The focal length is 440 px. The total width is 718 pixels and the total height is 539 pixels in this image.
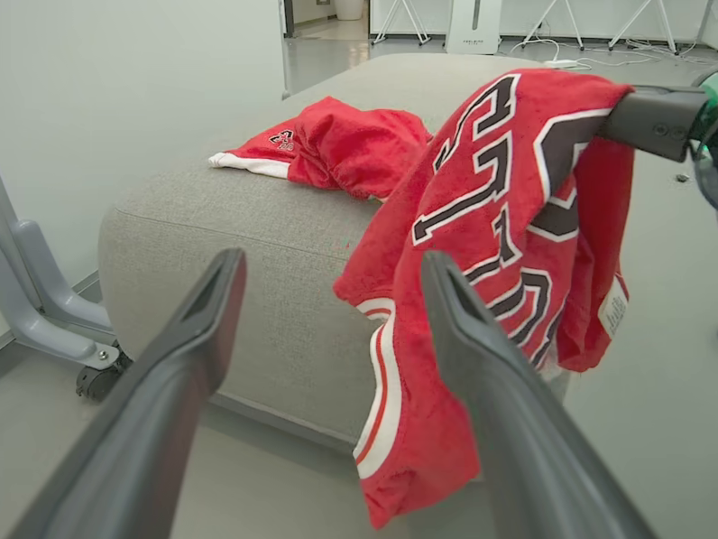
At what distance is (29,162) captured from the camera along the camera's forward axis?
64.0 cm

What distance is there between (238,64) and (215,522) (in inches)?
40.47

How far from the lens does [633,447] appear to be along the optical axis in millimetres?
628

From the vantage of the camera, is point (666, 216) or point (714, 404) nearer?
point (714, 404)

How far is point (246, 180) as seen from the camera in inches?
19.45

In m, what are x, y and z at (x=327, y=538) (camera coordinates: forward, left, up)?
(0.521, 0.036, -0.309)

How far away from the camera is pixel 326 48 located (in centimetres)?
379.6

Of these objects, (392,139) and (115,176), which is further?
(115,176)

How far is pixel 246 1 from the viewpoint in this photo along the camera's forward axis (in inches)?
42.54

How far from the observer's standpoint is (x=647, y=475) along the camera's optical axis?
1.954 ft

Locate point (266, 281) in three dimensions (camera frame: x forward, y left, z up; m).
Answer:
(0.431, 0.090, -0.012)

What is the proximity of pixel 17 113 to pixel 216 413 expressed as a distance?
1.783ft

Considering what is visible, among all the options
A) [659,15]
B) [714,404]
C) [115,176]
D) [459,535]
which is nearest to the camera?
[459,535]

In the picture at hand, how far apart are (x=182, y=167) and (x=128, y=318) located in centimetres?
20.2

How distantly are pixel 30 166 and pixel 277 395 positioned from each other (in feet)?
1.781

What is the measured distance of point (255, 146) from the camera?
515 millimetres

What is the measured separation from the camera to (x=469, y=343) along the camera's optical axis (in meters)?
0.084

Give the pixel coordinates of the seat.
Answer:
(248,237)
